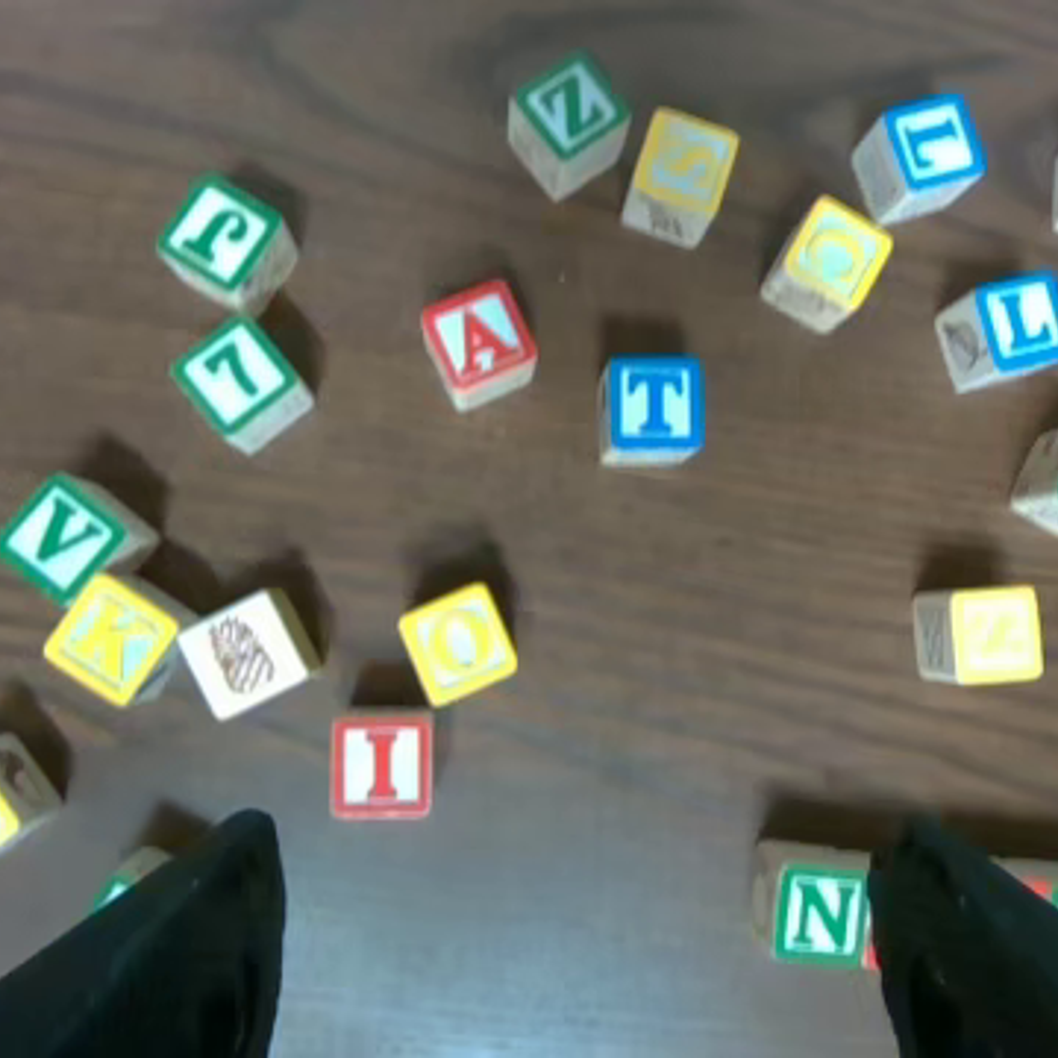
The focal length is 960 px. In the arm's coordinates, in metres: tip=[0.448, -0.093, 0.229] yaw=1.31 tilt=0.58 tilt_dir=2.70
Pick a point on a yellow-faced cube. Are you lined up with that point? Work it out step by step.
Yellow-faced cube: pixel (456, 636)
Spot straight below the gripper: (486, 706)
Gap right in the picture ≈ -0.012 m
Gap up in the picture ≈ 0.024 m
Picture right, in the arm's axes = (cos(yaw), sin(yaw)) = (cos(1.31), sin(1.31)) = (0.258, 0.966)
Picture up, in the arm's axes = (-sin(yaw), cos(yaw)) = (-0.966, 0.258)
Move = gap right × picture right + gap up × picture up = -0.012 × (0.258, 0.966) + 0.024 × (-0.966, 0.258) = (-0.026, -0.005) m
Goal = tip + move = (0.448, -0.093) + (-0.026, -0.005) = (0.422, -0.098) m
Length of the move = √((-0.026)² + (-0.005)²) = 0.026 m
Lined up (within 0.02 m)? 0.026 ≥ 0.02, so no
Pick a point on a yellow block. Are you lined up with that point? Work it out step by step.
Yellow block: pixel (997, 612)
Spot straight below the gripper: (486, 706)
Gap right in the picture ≈ 0.166 m
Gap up in the picture ≈ 0.033 m
Picture right, in the arm's axes = (cos(yaw), sin(yaw)) = (cos(1.31), sin(1.31)) = (0.258, 0.966)
Picture up, in the arm's axes = (-sin(yaw), cos(yaw)) = (-0.966, 0.258)
Move = gap right × picture right + gap up × picture up = 0.166 × (0.258, 0.966) + 0.033 × (-0.966, 0.258) = (0.011, 0.169) m
Goal = tip + move = (0.448, -0.093) + (0.011, 0.169) = (0.459, 0.076) m
Length of the move = √(0.011² + 0.169²) = 0.169 m
Lined up (within 0.02 m)? 0.169 ≥ 0.02, so no
